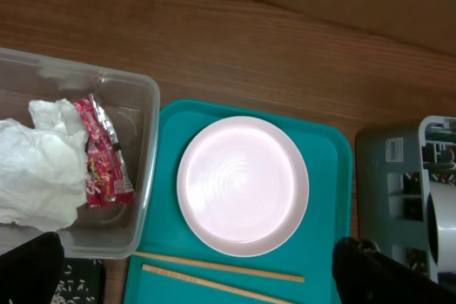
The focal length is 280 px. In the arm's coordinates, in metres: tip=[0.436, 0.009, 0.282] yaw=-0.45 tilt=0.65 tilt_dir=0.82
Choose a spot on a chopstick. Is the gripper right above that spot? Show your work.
Chopstick: at (201, 264)
Spot straight below the gripper: (150, 207)
Gap right in the image ≈ 0.069 m
Gap up in the image ≈ -0.074 m
Image right, in the arm's axes = (cos(yaw), sin(yaw)) = (cos(-0.45), sin(-0.45)) = (0.900, -0.435)
Image up, in the arm's axes = (-sin(yaw), cos(yaw)) = (0.435, 0.900)
Move = gap right × image right + gap up × image up = 0.069 × (0.900, -0.435) + (-0.074) × (0.435, 0.900) = (0.030, -0.097) m
Goal = tip + move = (0.436, 0.009) + (0.030, -0.097) = (0.466, -0.088) m
Length of the move = √(0.030² + (-0.097)²) = 0.102 m
Lined up (within 0.02 m)? 0.102 ≥ 0.02, so no
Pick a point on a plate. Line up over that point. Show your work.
Plate: at (242, 174)
Spot straight below the gripper: (150, 207)
Gap right in the image ≈ 0.126 m
Gap up in the image ≈ 0.045 m
Image right, in the arm's axes = (cos(yaw), sin(yaw)) = (cos(-0.45), sin(-0.45)) = (0.900, -0.435)
Image up, in the arm's axes = (-sin(yaw), cos(yaw)) = (0.435, 0.900)
Move = gap right × image right + gap up × image up = 0.126 × (0.900, -0.435) + 0.045 × (0.435, 0.900) = (0.133, -0.014) m
Goal = tip + move = (0.436, 0.009) + (0.133, -0.014) = (0.569, -0.005) m
Length of the move = √(0.133² + (-0.014)²) = 0.134 m
Already lined up (within 0.02 m)? 0.134 ≥ 0.02, so no
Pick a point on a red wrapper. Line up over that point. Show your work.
Red wrapper: at (108, 183)
Spot straight below the gripper: (150, 207)
Gap right in the image ≈ -0.054 m
Gap up in the image ≈ 0.029 m
Image right, in the arm's axes = (cos(yaw), sin(yaw)) = (cos(-0.45), sin(-0.45)) = (0.900, -0.435)
Image up, in the arm's axes = (-sin(yaw), cos(yaw)) = (0.435, 0.900)
Move = gap right × image right + gap up × image up = -0.054 × (0.900, -0.435) + 0.029 × (0.435, 0.900) = (-0.036, 0.050) m
Goal = tip + move = (0.436, 0.009) + (-0.036, 0.050) = (0.400, 0.059) m
Length of the move = √((-0.036)² + 0.050²) = 0.062 m
Already lined up (within 0.02 m)? 0.062 ≥ 0.02, so no
